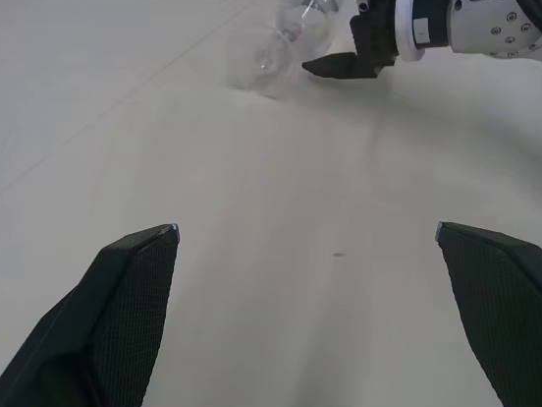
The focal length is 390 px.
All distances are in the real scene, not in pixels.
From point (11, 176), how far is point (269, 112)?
0.201 metres

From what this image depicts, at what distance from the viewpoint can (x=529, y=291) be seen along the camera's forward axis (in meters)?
0.066

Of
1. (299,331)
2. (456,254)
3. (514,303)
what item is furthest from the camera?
(299,331)

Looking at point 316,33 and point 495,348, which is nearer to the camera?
point 495,348

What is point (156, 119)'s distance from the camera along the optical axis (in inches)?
12.56

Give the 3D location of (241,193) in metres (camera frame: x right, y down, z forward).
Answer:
(-0.020, -0.007, 0.270)

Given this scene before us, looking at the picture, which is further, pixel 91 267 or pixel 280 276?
pixel 280 276

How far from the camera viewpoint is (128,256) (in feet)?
0.242

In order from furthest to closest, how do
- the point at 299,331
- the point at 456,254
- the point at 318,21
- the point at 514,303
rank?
the point at 318,21 → the point at 299,331 → the point at 456,254 → the point at 514,303

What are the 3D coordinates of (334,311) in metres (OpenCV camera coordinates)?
(0.035, 0.060, 0.213)

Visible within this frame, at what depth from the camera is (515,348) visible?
0.069 m

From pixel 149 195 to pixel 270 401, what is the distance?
0.499 feet

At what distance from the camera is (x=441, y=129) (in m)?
0.345

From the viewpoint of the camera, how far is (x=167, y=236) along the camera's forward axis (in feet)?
0.310

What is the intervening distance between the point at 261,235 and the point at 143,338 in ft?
0.564

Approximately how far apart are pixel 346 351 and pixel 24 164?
0.808 feet

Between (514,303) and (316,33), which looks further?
(316,33)

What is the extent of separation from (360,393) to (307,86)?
0.276 meters

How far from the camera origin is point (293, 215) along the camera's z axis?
26.0 cm

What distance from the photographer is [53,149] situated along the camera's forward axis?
0.929 feet

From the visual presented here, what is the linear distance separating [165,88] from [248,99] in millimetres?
77

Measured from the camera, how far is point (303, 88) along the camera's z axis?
0.366 meters

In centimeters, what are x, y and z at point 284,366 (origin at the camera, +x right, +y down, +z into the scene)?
(0.7, 8.0, 18.8)
